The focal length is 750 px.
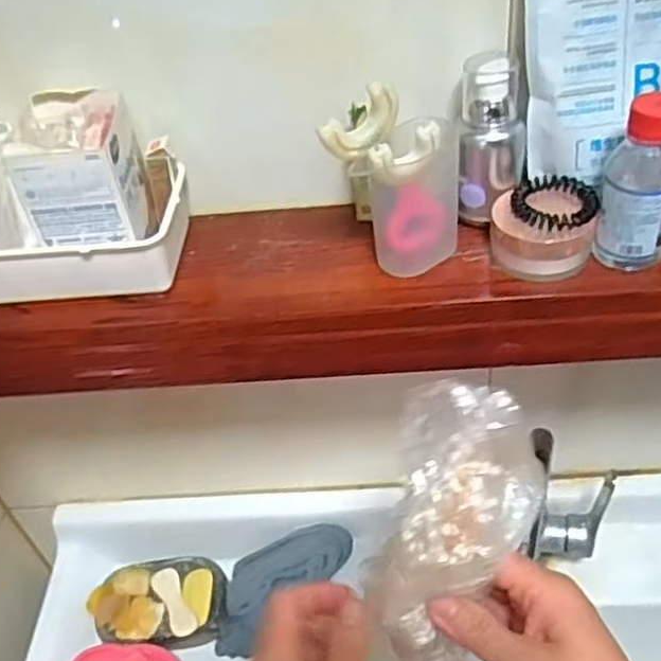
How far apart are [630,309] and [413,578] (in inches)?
9.02

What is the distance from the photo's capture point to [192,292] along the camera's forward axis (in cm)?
50.2

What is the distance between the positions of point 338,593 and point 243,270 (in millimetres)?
224

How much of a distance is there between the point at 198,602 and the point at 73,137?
1.613 ft

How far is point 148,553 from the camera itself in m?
0.841

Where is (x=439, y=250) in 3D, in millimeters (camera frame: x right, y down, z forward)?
(73, -51, 503)

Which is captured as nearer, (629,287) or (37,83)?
(629,287)

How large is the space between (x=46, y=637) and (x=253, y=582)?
0.716ft

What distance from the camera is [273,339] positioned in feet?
1.634

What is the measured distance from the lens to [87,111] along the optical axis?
491 mm

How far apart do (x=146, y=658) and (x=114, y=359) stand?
382 millimetres

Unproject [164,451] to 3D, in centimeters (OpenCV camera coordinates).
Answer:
(-18.9, 14.1, 86.5)

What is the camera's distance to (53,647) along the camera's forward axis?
2.440ft

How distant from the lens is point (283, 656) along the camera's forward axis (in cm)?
36.5

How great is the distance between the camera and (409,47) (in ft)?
1.682

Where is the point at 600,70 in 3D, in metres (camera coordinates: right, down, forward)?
(0.164, -0.155, 0.465)

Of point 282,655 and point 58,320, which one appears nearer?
point 282,655

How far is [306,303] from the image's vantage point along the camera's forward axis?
1.609ft

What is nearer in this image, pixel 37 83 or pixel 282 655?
pixel 282 655

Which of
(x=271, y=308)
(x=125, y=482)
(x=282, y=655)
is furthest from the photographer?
(x=125, y=482)

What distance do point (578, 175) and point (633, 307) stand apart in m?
0.092

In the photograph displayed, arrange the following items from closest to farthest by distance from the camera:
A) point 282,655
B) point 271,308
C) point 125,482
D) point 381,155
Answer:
point 282,655 → point 381,155 → point 271,308 → point 125,482

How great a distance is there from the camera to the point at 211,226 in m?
0.563
